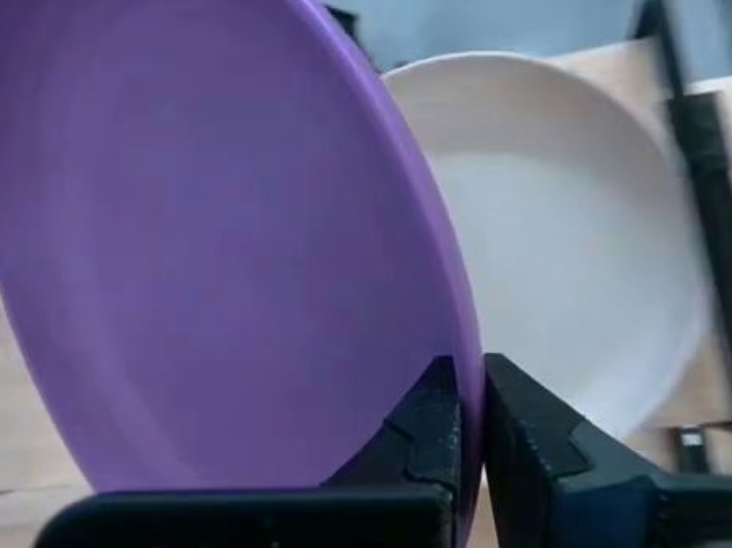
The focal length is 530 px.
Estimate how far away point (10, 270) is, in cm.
17.1
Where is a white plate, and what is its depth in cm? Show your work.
Location: (557, 174)
Edge pixels: (505, 54), (642, 421)
Apparent size = √((642 - 505)² + (421 - 54)²) = 392 px
Physical size ≈ 18.0 cm
Depth = focal length × physical size / apparent size = 530 × 18.0 / 392 = 24.3 cm
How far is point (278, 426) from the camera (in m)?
0.151
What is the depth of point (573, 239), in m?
0.259
